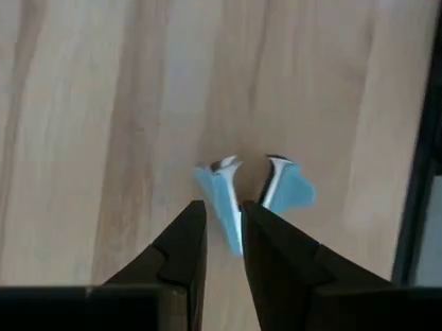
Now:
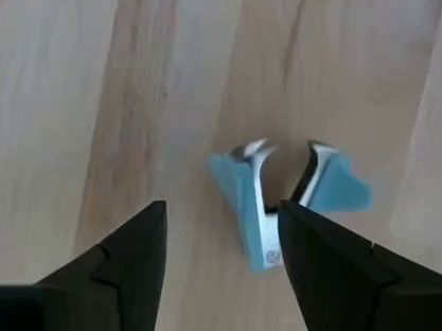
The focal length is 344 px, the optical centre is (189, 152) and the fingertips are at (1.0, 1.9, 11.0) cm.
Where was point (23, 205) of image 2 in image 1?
[56, 211]
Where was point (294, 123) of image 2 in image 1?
[259, 140]
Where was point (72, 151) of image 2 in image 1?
[91, 168]
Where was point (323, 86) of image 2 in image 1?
[280, 110]
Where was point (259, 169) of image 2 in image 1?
[231, 177]
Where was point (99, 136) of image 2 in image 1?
[110, 158]
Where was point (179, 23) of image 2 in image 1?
[167, 71]
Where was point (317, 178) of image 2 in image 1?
[276, 183]
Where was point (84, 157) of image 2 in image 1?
[100, 173]
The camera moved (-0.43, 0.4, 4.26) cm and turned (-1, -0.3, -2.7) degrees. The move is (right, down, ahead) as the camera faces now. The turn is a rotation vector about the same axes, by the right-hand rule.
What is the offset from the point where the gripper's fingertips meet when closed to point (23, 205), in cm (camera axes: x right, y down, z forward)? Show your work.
Same point in image 1: (56, 211)
Lens distortion: small
With the camera's turn undone = (56, 211) rotated by (1, 0.3, 2.7) degrees = (56, 198)
Shift in x = 56 − 23 = 33 px
Pixels from centre = 56 − 189 = -133 px
Depth = (focal length × move right − pixels from centre × move ahead) / shift = (344 × (-0.43) − (-133) × 4.26) / 33 = (-147.92 − (-566.58)) / 33 = 418.66 / 33 = 12.7 cm
Right of the camera = (x − centre x) × depth / focal length = (23 − 189) × 12.7 / 344 = -6.1 cm
Down from the camera = (y − centre y) × depth / focal length = (205 − 152) × 12.7 / 344 = 2.0 cm
Offset = (right, down, depth) − fingertips = (-6.1, 2.0, 12.7) − (1.0, 1.9, 11.0) = (-7.1, 0.1, 1.7) cm
If I closed now, would that point be between the fingertips? no
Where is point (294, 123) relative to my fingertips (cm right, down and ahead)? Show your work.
Same point in image 1: (259, 140)
Lens distortion: small
With the camera's turn undone = (259, 140) rotated by (1, 0.3, 2.7) degrees = (262, 137)
Shift in x = 262 − 294 = -32 px
Pixels from centre = 262 − 189 = 73 px
Depth = (focal length × move right − pixels from centre × move ahead) / shift = (344 × (-0.43) − 73 × 4.26) / (-32) = (-147.92 − 310.98) / (-32) = -458.9 / (-32) = 14.3 cm
Right of the camera = (x − centre x) × depth / focal length = (294 − 189) × 14.3 / 344 = 4.4 cm
Down from the camera = (y − centre y) × depth / focal length = (123 − 152) × 14.3 / 344 = -1.2 cm
Offset = (right, down, depth) − fingertips = (4.4, -1.2, 14.3) − (1.0, 1.9, 11.0) = (3.4, -3.1, 3.3) cm
If I closed now, would that point be between the fingertips? no
